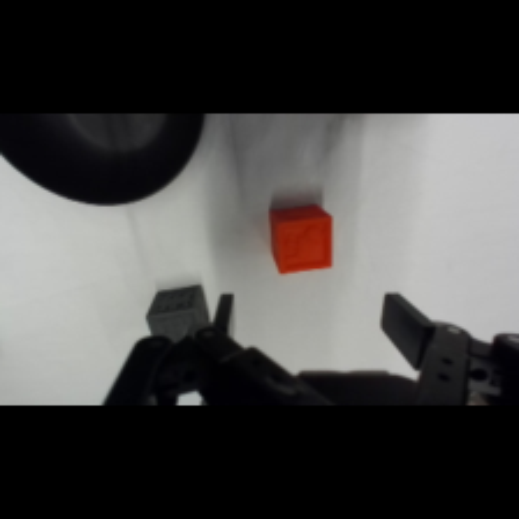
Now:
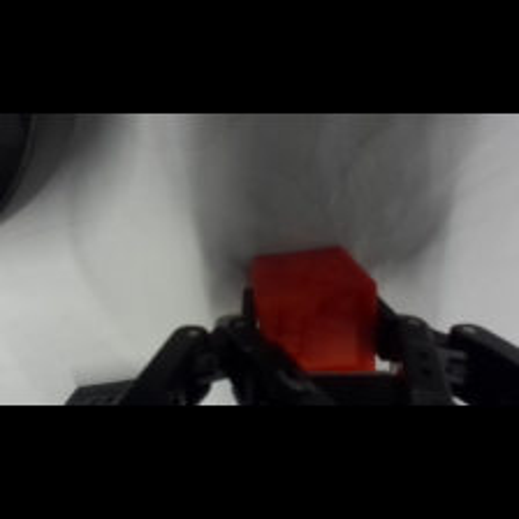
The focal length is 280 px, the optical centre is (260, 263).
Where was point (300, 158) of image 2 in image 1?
[295, 157]
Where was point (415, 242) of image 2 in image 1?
[353, 203]
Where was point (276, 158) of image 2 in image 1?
[283, 157]
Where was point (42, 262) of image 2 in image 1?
[149, 211]
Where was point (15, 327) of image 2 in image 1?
[125, 252]
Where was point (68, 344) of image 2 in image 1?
[156, 262]
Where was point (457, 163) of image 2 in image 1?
[372, 162]
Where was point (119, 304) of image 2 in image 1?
[190, 237]
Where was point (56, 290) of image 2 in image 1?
[154, 228]
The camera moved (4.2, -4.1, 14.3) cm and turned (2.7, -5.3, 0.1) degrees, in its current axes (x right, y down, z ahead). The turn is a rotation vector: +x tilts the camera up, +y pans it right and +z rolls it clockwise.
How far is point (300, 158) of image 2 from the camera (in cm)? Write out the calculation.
Match in image 1: (295, 157)
Lens distortion: small
With the camera's turn undone = (295, 157) rotated by (-2.7, 5.3, -0.1) degrees = (321, 170)
Shift in x = 321 - 300 = 21 px
Pixels from centre = 321 - 260 = 61 px
Depth = (focal length * move right - pixels from centre * move ahead) / shift = (280 * 4.2 - 61 * 14.3) / 21 = (1176 - 872.3) / 21 = 303.7 / 21 = 14.5 cm
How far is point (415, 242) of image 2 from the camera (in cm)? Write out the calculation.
Match in image 1: (353, 203)
Lens distortion: small
With the camera's turn undone = (353, 203) rotated by (-2.7, 5.3, -0.1) degrees = (382, 215)
Shift in x = 382 - 415 = -33 px
Pixels from centre = 382 - 260 = 122 px
Depth = (focal length * move right - pixels from centre * move ahead) / shift = (280 * 4.2 - 122 * 14.3) / (-33) = (1176 - 1744.6) / (-33) = -568.6 / (-33) = 17.2 cm
